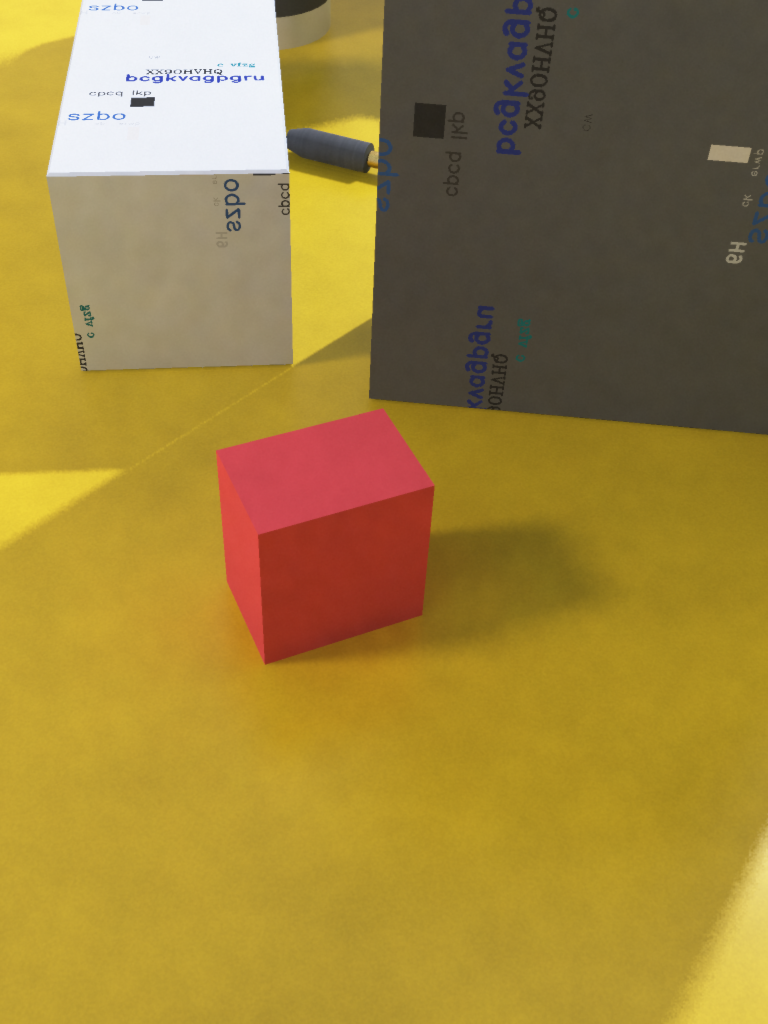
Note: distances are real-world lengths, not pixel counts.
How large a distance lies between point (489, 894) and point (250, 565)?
91 millimetres

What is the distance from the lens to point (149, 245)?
34.0cm

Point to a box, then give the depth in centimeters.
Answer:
(174, 186), 32.7 centimeters

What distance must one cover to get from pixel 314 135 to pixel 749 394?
21.1 centimetres

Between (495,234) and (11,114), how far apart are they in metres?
0.27

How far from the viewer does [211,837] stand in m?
0.26

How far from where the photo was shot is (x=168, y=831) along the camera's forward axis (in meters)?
0.26

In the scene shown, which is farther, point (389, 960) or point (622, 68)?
point (622, 68)

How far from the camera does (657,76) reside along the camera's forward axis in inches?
11.23

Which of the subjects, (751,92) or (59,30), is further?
(59,30)

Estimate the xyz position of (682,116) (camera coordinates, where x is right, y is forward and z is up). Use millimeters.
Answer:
(74, 292, 99)

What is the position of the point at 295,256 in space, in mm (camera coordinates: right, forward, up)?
(-32, 421, 92)

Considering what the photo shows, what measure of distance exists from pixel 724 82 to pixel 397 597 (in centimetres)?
14.9

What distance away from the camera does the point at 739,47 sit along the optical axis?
0.28m

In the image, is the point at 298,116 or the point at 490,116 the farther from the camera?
the point at 298,116

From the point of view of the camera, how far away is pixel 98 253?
1.115ft

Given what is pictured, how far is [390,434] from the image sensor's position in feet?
0.93

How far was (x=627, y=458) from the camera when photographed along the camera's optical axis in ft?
1.15
